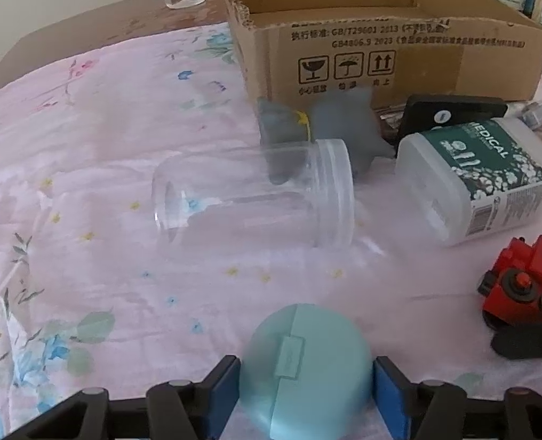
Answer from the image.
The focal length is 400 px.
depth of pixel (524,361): 0.15 metres
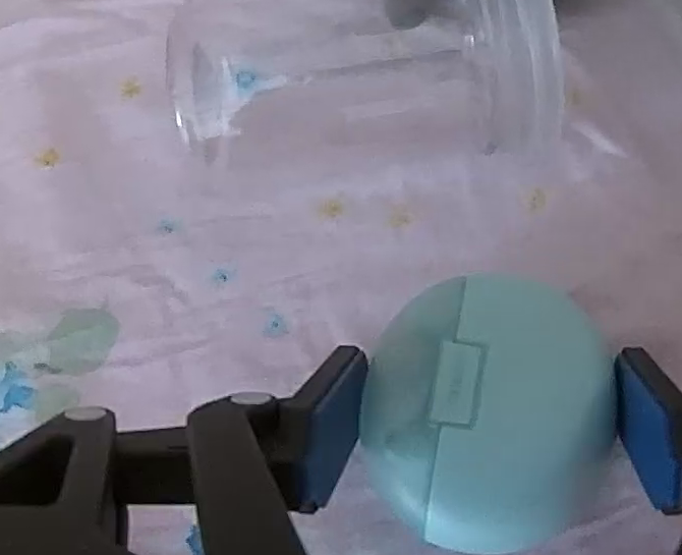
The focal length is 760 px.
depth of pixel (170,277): 0.19 metres
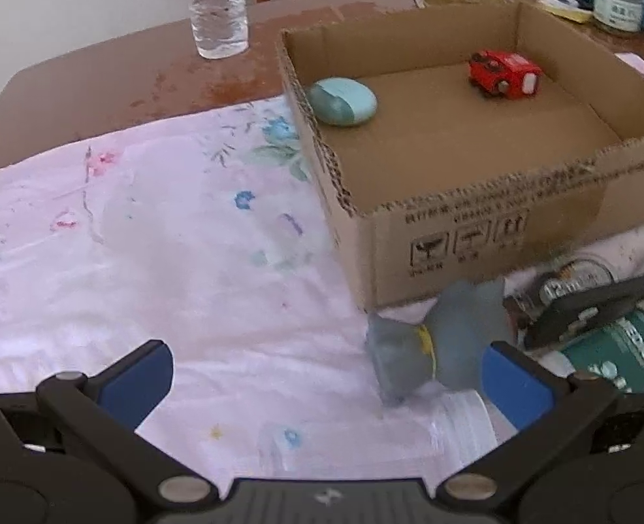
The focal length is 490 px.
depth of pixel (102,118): 0.45 metres
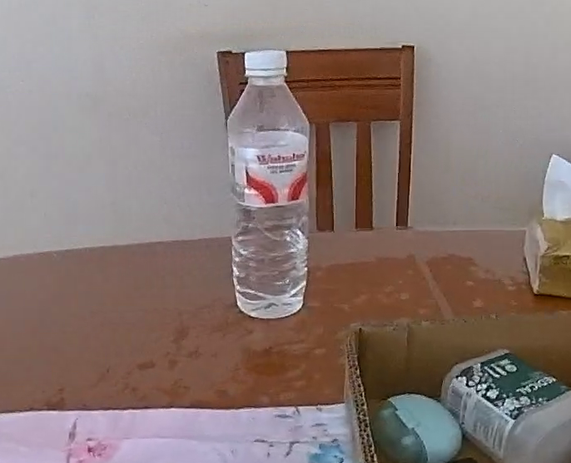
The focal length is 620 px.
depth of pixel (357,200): 1.29 metres
